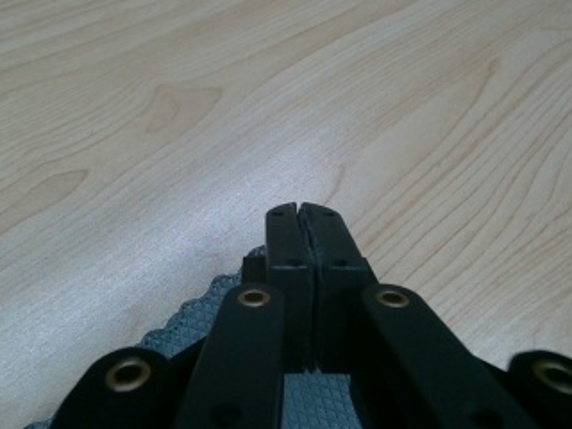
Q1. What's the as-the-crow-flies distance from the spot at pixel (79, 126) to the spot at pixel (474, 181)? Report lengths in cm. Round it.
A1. 17 centimetres or so.

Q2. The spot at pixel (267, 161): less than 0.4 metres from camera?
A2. Yes.

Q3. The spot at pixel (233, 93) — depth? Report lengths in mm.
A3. 172 millimetres from the camera.

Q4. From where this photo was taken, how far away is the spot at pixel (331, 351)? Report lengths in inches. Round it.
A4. It's 3 inches away.

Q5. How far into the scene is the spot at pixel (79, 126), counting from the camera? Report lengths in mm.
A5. Somewhere near 152 millimetres.

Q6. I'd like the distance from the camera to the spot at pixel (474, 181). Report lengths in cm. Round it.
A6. Maybe 17 centimetres.

